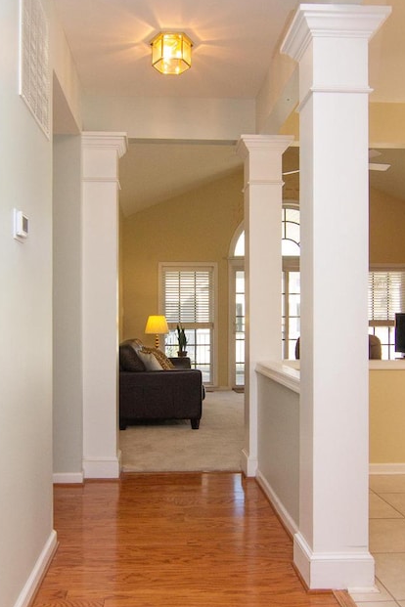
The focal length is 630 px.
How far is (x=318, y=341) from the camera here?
261 cm

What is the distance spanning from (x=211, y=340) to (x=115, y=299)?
5.72 m

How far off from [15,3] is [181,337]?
738 centimetres

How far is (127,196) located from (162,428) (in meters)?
3.45

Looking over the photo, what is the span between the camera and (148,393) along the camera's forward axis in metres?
6.29

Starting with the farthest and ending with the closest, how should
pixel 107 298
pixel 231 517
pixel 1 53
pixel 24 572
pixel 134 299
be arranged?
pixel 134 299 → pixel 107 298 → pixel 231 517 → pixel 24 572 → pixel 1 53

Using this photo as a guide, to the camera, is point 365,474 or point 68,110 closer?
point 365,474

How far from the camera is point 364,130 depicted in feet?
8.75

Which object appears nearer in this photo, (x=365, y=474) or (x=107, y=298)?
(x=365, y=474)

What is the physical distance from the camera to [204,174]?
9.04 m

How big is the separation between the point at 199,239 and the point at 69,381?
6009 mm

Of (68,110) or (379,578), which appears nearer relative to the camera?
(379,578)

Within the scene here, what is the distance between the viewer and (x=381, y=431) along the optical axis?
4.50m

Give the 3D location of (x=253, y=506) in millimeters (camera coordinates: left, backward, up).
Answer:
(-309, -3746, -1224)

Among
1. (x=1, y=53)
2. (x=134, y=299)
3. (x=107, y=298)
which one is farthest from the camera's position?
(x=134, y=299)

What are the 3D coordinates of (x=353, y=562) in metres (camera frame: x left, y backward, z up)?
(-0.63, -2.60, -1.08)

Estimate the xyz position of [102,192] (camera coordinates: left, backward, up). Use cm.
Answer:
(70, -436, 77)

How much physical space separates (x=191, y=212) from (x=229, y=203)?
0.63 meters

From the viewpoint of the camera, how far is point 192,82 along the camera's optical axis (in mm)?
4246

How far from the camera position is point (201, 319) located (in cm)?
996

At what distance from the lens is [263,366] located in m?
4.11

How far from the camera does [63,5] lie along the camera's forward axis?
10.4 ft

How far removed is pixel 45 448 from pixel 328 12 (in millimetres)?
2231
